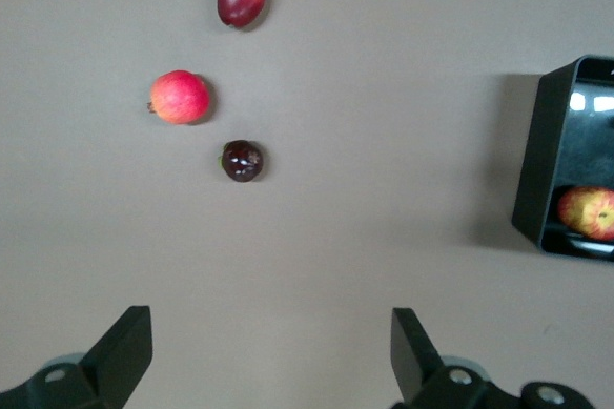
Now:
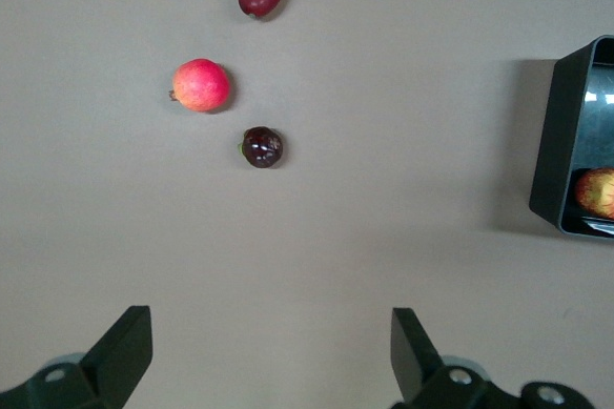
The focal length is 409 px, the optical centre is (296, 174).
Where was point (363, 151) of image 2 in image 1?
[345, 165]
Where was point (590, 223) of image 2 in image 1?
[571, 241]
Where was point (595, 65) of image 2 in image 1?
[579, 82]
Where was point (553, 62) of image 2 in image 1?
[538, 77]
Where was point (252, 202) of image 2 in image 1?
[233, 215]
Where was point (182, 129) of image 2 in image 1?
[161, 141]
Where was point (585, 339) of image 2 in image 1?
[565, 354]
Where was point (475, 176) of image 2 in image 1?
[458, 191]
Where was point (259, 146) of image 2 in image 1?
[238, 160]
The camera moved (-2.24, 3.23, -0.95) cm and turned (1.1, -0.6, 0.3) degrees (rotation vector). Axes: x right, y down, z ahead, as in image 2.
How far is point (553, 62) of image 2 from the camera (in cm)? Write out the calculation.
Same point in image 1: (538, 77)
Lens distortion: small
Corrected for the turn = (538, 77) rotated by (-1.1, 0.6, -0.3) degrees = (542, 83)
Shift in y = 83 - 62 = 21 px
Pixels from centre = 83 - 174 = -91 px
Depth = (focal length * move down - pixels from centre * move ahead) / shift = (409 * 3.23 - (-91) * (-0.95)) / 21 = (1321.07 - 86.45) / 21 = 1234.62 / 21 = 58.8 cm
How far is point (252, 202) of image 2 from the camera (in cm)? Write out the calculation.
Same point in image 1: (233, 215)
Lens distortion: small
Corrected for the turn = (233, 215) rotated by (-1.1, 0.6, -0.3) degrees = (237, 223)
Shift in y = 223 - 202 = 21 px
Pixels from centre = 223 - 174 = 49 px
Depth = (focal length * move down - pixels from centre * move ahead) / shift = (409 * 3.23 - 49 * (-0.95)) / 21 = (1321.07 - (-46.55)) / 21 = 1367.62 / 21 = 65.1 cm
